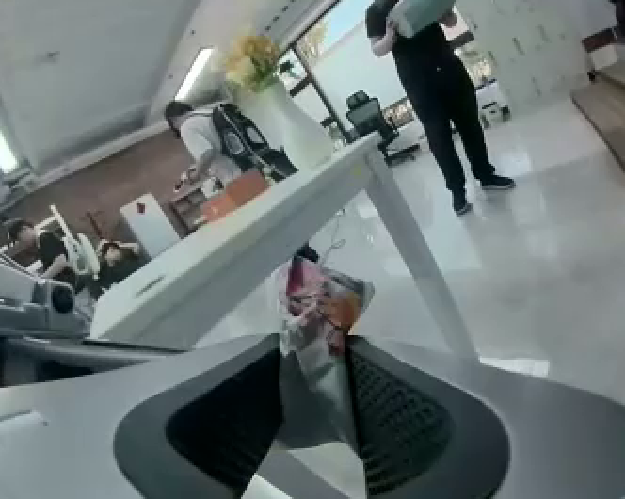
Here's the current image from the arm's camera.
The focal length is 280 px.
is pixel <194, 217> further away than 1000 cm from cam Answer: nope
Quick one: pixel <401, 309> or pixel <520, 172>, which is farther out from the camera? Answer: pixel <520, 172>
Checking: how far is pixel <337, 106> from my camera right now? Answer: 421 cm
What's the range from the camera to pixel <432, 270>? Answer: 65 cm
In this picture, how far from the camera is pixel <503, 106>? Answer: 255 cm
